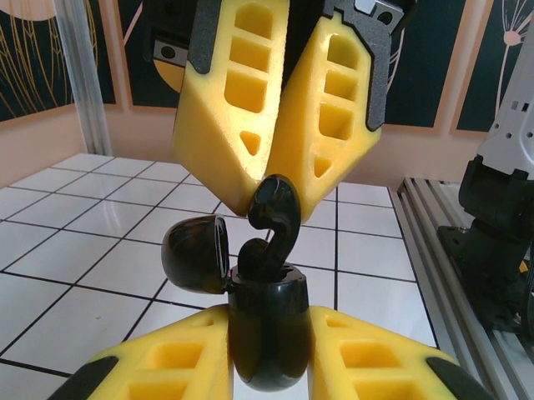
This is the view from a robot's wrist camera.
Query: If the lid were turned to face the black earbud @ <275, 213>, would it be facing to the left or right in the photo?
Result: Right
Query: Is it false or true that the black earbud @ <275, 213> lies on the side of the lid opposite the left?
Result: True
